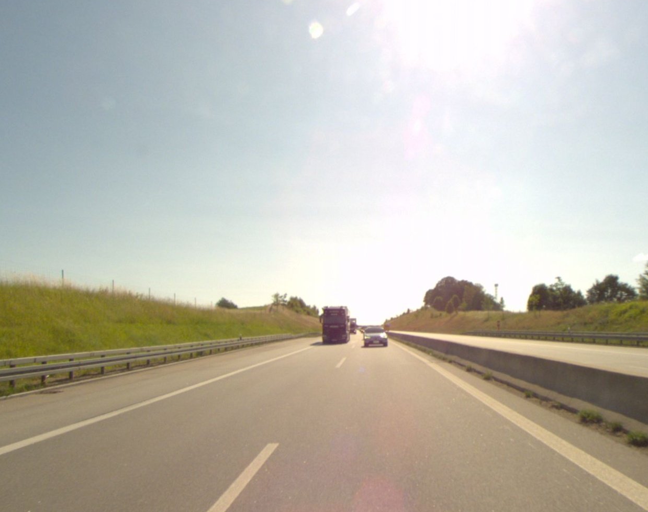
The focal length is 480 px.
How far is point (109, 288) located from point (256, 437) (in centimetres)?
2789

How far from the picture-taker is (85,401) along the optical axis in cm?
1220

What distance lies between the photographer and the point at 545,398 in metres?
8.74

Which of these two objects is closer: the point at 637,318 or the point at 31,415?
the point at 31,415

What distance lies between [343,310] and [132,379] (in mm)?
30826

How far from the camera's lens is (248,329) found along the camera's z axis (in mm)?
55332

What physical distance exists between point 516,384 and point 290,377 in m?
7.86

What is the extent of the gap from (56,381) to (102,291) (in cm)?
1641

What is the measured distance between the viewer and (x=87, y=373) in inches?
711

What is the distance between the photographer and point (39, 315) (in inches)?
842

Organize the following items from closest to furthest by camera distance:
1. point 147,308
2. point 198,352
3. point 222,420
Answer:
1. point 222,420
2. point 198,352
3. point 147,308

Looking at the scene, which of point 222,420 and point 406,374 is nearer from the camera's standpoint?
point 222,420

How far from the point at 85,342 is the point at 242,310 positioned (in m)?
44.2

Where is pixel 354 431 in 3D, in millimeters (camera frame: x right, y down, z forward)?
(508, 2805, 7274)

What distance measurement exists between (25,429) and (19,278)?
18175mm

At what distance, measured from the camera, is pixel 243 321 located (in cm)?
5789

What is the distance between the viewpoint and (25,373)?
1316 centimetres

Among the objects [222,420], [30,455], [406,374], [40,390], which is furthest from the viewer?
[406,374]

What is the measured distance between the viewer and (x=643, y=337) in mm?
28328

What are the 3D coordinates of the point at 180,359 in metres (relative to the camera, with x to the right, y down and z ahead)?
(-7.42, 5.55, 25.41)

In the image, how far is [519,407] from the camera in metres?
8.92

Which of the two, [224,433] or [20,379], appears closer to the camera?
[224,433]

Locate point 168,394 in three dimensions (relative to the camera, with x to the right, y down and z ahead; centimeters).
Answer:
(-413, 378, 1291)
